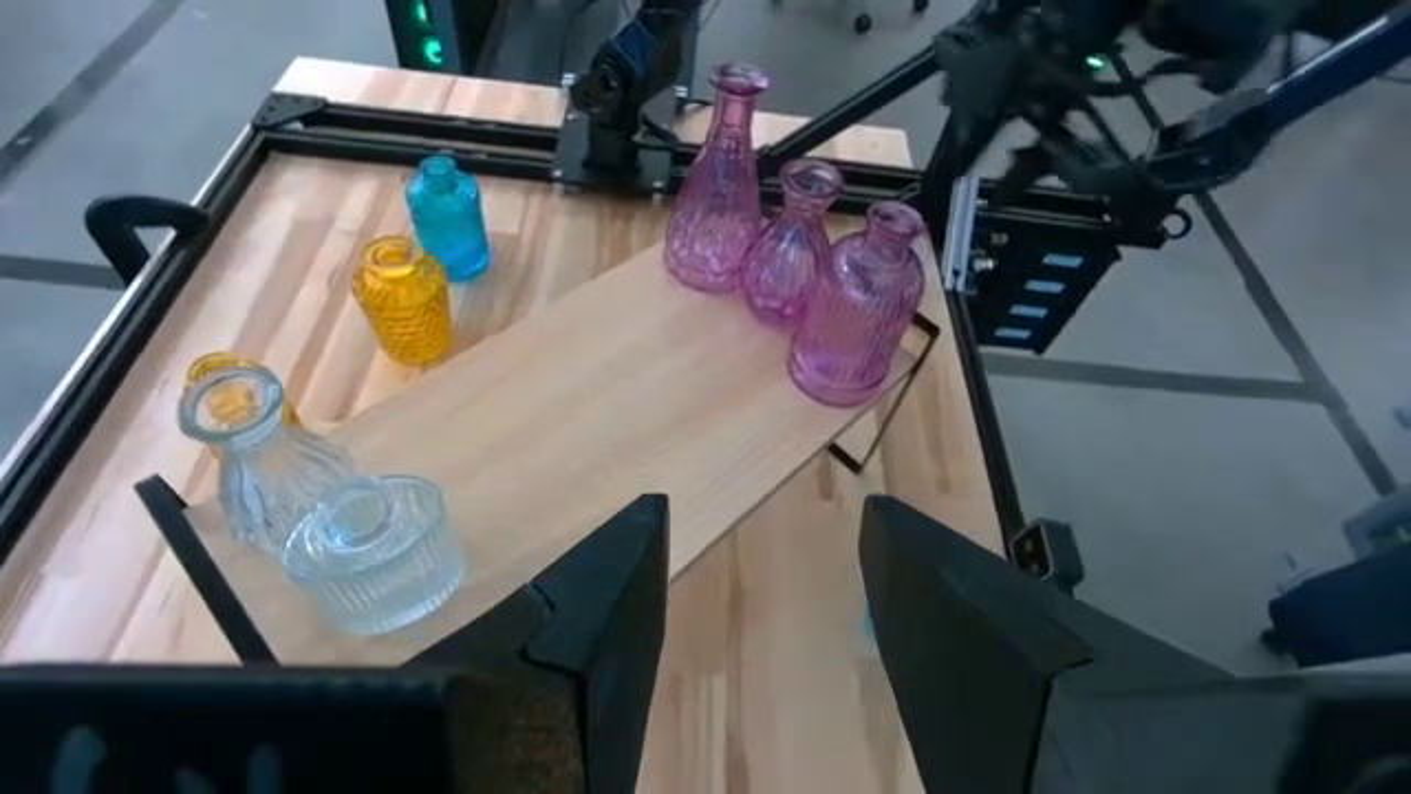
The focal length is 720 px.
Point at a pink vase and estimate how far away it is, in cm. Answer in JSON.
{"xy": [717, 219], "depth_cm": 47.3}
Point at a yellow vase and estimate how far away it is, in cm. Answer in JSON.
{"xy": [400, 279], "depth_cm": 55.2}
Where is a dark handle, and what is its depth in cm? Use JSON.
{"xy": [120, 212], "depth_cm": 63.0}
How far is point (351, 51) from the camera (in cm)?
238.6
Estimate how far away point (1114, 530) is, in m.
1.617
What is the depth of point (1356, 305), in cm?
221.7
